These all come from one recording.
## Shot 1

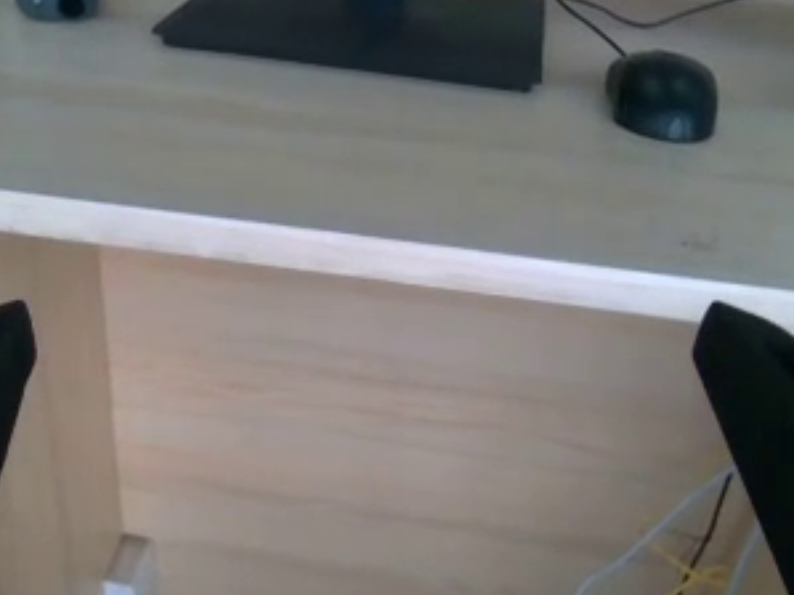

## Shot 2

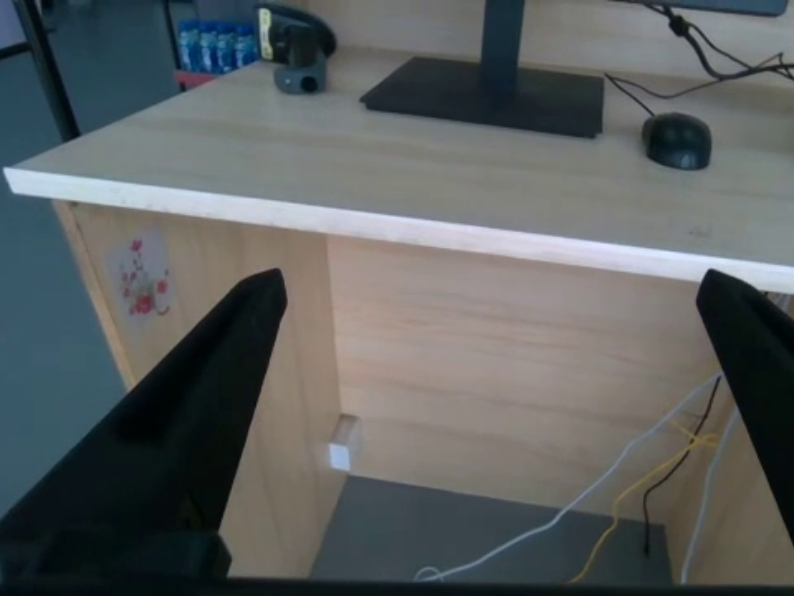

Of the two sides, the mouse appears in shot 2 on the right.
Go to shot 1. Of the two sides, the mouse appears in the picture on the right.
